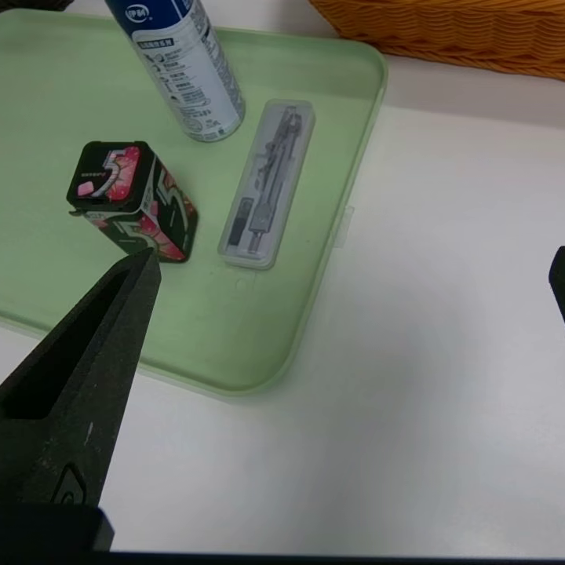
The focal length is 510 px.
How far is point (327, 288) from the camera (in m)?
0.315
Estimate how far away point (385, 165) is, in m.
0.341
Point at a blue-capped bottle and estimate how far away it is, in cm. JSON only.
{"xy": [167, 24], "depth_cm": 27.8}
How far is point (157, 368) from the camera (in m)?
0.310
